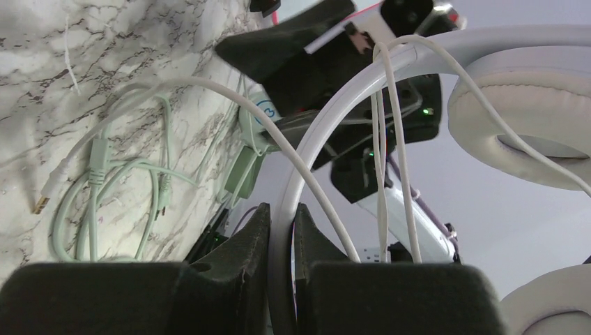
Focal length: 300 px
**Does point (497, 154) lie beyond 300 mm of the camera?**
No

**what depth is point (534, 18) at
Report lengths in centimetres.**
61.9 cm

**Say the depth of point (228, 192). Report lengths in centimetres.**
59.6 cm

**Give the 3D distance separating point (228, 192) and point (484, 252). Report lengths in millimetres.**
668 mm

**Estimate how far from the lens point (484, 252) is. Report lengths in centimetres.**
77.7 cm

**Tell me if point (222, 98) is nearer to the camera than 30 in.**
Yes

